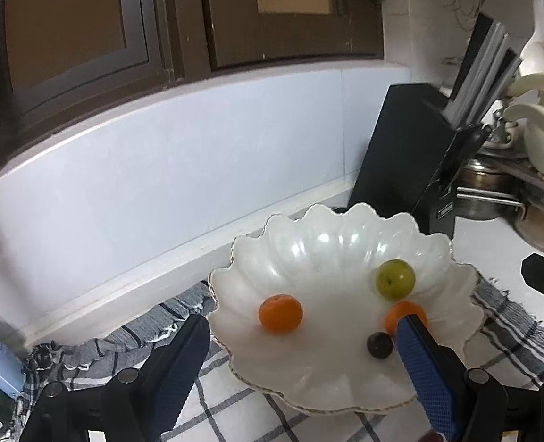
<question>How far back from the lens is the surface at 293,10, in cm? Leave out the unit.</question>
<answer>38.1</answer>
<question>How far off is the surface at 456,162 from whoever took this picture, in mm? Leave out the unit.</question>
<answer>281</answer>
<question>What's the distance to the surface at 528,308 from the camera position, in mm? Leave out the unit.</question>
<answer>257</answer>
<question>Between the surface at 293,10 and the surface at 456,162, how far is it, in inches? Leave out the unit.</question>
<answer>13.6</answer>
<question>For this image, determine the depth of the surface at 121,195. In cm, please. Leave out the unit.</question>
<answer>30.9</answer>
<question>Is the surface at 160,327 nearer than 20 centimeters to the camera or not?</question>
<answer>no</answer>
